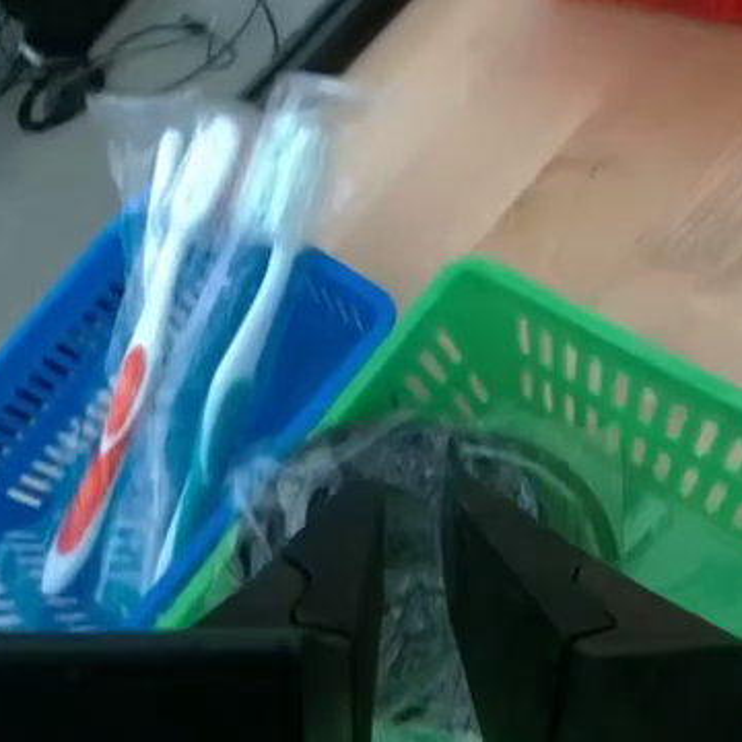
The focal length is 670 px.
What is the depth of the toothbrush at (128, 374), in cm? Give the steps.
Real size ≈ 15.9 cm
Edges: (47, 594), (224, 117)
Size in the image = sqrt((224 - 47)^2 + (594 - 117)^2) = 509 px
Distance from the camera = focal length * real size / size in the image = 670 * 15.9 / 509 = 20.9 cm
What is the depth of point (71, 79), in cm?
200.9
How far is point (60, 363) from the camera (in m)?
0.24
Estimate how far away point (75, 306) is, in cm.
23.0
